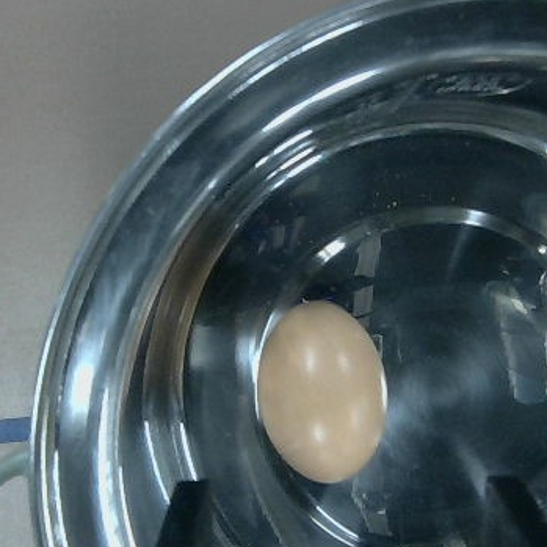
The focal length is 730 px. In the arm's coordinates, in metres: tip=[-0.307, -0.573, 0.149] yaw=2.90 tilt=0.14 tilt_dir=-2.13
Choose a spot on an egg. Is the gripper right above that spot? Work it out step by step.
Egg: at (322, 381)
Going straight down, the gripper lands at: (317, 433)
Gap right in the image ≈ 0.002 m
Gap up in the image ≈ 0.018 m
Image right, in the arm's axes = (cos(yaw), sin(yaw)) = (cos(2.90), sin(2.90)) = (-0.971, 0.239)
Image up, in the arm's axes = (-sin(yaw), cos(yaw)) = (-0.239, -0.971)
Move = gap right × image right + gap up × image up = 0.002 × (-0.971, 0.239) + 0.018 × (-0.239, -0.971) = (-0.006, -0.017) m
Goal = tip + move = (-0.307, -0.573) + (-0.006, -0.017) = (-0.313, -0.590) m
Length of the move = √((-0.006)² + (-0.017)²) = 0.018 m
Lined up (within 0.02 m)? 0.018 < 0.02, so yes
